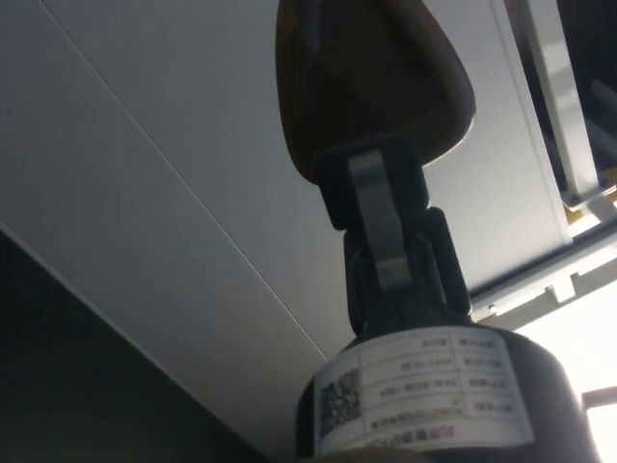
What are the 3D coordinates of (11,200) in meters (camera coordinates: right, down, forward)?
(-0.700, -0.098, 1.385)

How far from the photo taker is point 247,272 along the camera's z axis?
162.8cm

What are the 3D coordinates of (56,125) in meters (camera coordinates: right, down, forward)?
(-0.558, -0.255, 1.300)

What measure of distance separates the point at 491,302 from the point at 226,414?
0.938 m

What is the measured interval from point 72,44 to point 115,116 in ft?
0.556

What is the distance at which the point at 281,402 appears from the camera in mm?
1986

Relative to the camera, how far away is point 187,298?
164.9cm

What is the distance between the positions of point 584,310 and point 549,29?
0.837m

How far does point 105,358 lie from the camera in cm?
156.4

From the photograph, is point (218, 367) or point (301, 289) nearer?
point (301, 289)

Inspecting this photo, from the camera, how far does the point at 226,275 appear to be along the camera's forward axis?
162.3 cm

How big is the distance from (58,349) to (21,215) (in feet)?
1.097

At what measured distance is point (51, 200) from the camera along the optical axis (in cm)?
140.4

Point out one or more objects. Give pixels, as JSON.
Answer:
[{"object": "brown cup", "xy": [371, 81]}]

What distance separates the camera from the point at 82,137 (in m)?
1.325

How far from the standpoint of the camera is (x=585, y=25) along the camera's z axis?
7.613ft

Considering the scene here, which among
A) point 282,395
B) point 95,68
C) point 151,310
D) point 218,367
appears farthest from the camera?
point 282,395

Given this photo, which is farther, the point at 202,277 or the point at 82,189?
the point at 202,277
